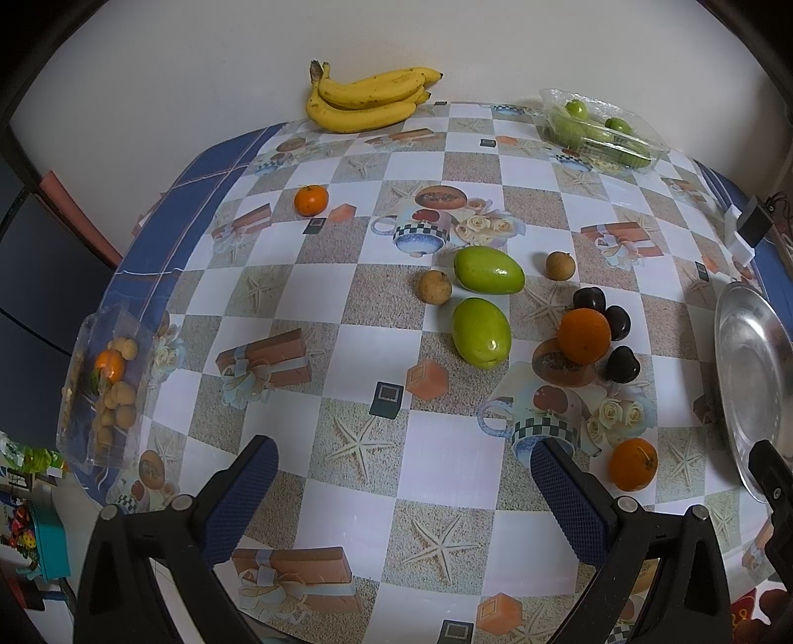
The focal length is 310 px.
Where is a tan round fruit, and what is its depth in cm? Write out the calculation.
Location: (433, 285)
Opposite edges: (434, 270), (434, 304)
Apparent span = 304 - 270 = 34 px
Physical span ≈ 2.6 cm
Distance = focal length × physical span / apparent span = 310 × 2.6 / 34 = 23.7 cm
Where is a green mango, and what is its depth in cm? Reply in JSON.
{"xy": [483, 269], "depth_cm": 21.2}
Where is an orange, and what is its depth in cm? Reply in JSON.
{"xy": [585, 332], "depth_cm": 18.1}
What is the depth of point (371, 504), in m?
0.187
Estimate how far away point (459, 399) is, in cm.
20.7
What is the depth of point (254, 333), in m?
0.255
